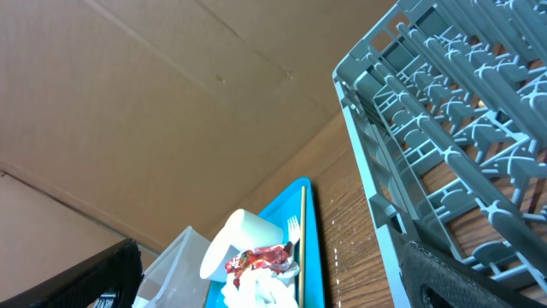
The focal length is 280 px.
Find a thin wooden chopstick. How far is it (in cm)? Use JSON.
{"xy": [302, 204], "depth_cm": 46.3}
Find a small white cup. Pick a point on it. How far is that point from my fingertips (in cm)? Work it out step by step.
Where the fingertips would meet: at (270, 254), depth: about 9.5 cm
Small white cup: at (255, 233), depth: about 45.5 cm
Ahead = object depth - fingertip depth = 45.5 - 9.5 = 36.0 cm
Right of the fingertips: about -2.6 cm
Down from the fingertips: about 9.8 cm
Distance = sqrt(ahead^2 + right^2 + down^2) = sqrt(36.0^2 + (-2.6)^2 + 9.8^2) = 37.4 cm
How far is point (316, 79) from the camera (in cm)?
57.2
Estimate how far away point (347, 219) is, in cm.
37.5
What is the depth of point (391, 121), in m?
0.415
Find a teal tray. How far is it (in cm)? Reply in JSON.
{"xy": [284, 208], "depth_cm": 53.7}
